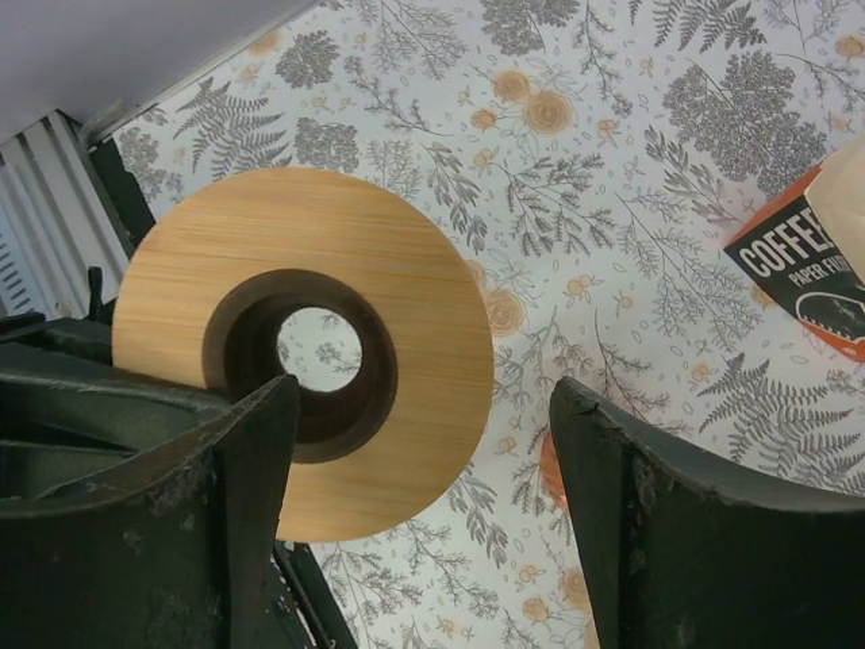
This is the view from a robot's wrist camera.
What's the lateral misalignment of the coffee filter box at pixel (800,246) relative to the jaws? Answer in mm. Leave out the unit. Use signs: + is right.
+242

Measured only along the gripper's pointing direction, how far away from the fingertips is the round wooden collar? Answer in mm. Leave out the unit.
34

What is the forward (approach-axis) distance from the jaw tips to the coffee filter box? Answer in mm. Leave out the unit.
169

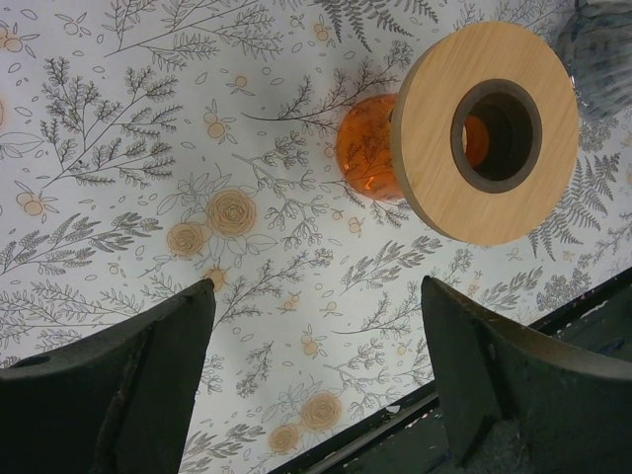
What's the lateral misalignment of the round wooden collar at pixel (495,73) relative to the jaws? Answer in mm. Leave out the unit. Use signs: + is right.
+95

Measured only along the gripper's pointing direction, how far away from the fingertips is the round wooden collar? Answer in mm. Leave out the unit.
117

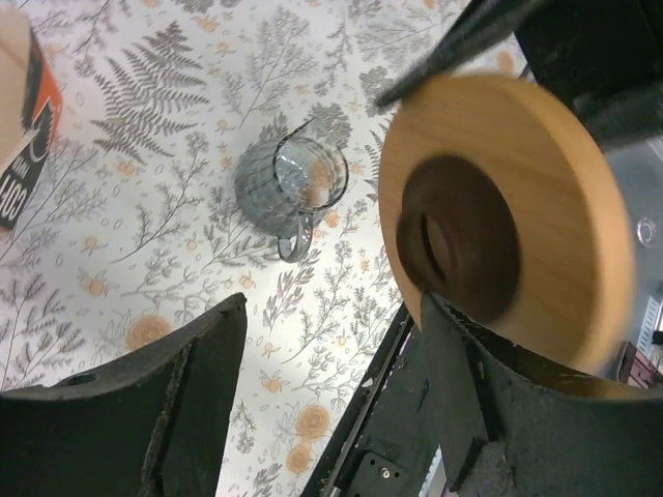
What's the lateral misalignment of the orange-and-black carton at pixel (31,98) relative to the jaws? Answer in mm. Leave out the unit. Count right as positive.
-204

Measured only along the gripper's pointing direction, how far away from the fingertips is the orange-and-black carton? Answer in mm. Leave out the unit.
172

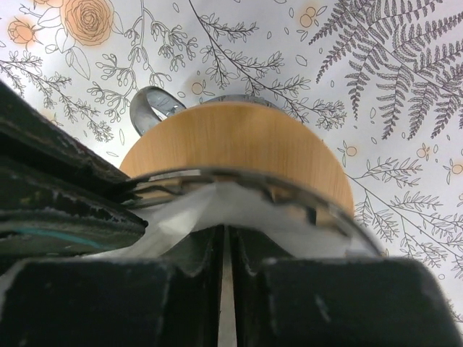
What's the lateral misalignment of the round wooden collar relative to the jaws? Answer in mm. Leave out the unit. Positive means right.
+8

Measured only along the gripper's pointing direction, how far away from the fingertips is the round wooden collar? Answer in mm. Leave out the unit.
11

